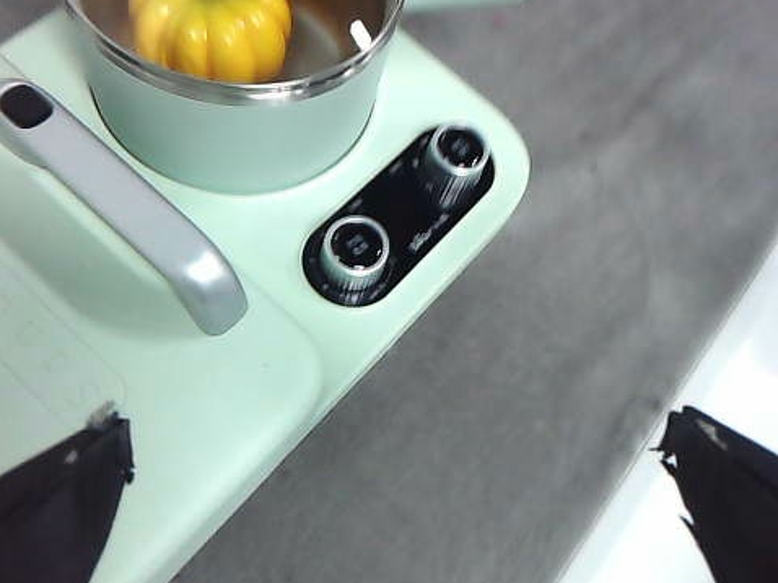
[INFO] the yellow pumpkin left-right relation to gripper: left
[INFO] up/down move to align with the yellow pumpkin (tool frame): 5.3 cm up
